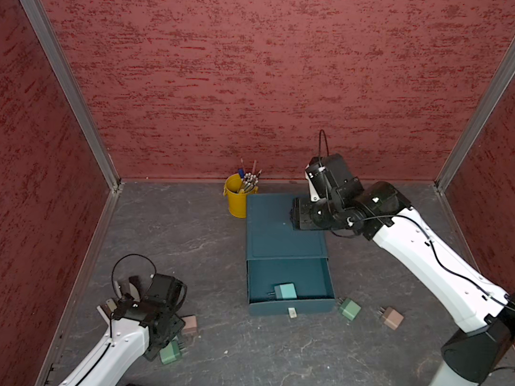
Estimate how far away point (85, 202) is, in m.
1.093
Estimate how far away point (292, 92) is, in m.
0.998
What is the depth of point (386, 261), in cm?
102.6
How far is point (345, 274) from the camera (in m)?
1.007
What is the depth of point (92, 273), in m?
1.016
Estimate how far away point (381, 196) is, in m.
0.519
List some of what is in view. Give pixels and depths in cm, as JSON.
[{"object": "pens in bucket", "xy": [251, 180], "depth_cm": 100.4}]
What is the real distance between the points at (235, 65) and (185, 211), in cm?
48.7
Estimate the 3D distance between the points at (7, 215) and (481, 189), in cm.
127.6
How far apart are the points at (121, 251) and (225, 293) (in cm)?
35.8
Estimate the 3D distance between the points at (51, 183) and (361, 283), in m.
0.895
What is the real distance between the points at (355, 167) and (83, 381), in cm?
102.5
